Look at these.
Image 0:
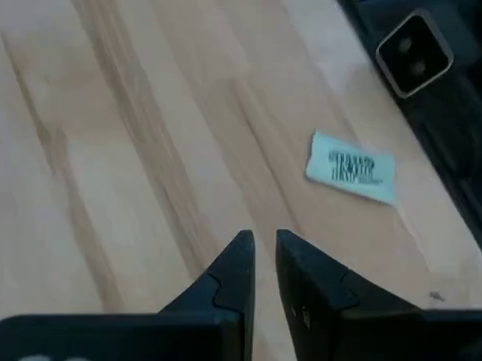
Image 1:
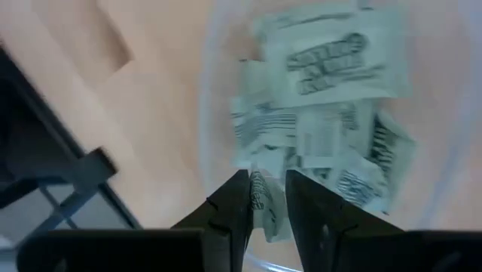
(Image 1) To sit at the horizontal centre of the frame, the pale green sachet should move left.
